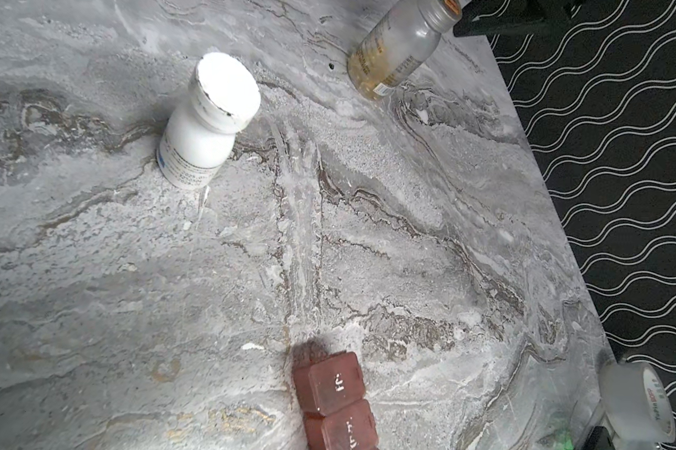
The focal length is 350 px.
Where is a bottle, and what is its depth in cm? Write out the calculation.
Location: (403, 41)
Endpoints: (383, 17), (425, 59)
Size in pixels = √((425 − 383)² + (59 − 17)²) = 59 px
Real size ≈ 4.9 cm
Distance = focal length × real size / size in pixels = 350 × 4.9 / 59 = 29.1 cm
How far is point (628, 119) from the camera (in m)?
0.524
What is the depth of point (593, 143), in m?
0.560
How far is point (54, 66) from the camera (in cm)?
19.1
